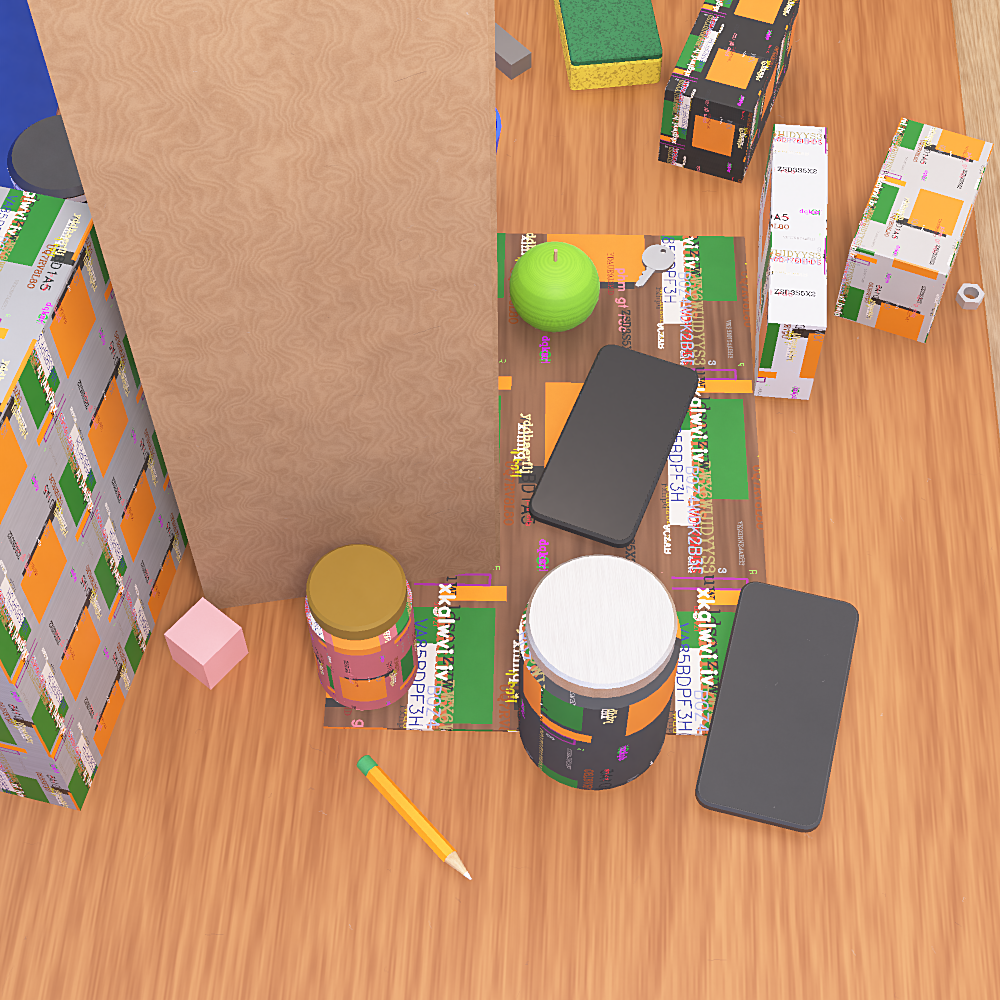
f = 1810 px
1. Between the key near [655, 262] and the surface at [928, 825], how far is it?
[A] 20 cm
[B] 9 cm
[C] 44 cm
[C] 44 cm
2. Between the phone near [614, 446] and the block near [206, 643], how far is it?
[A] 11 cm
[B] 29 cm
[C] 18 cm
[B] 29 cm
3. Between the box near [792, 263] and the surface at [972, 874], how far is it?
[A] 10 cm
[B] 20 cm
[C] 40 cm
[C] 40 cm
4. Between the surface at [933, 171] and the surface at [470, 417], how far is it?
[A] 91 cm
[B] 42 cm
[B] 42 cm
5. Between the surface at [517, 65] and the surface at [883, 64], how far is it?
[A] 49 cm
[B] 28 cm
[B] 28 cm
6. The phone near [614, 446]: less than 90 cm from camera?
[A] Yes
[B] No
[B] No
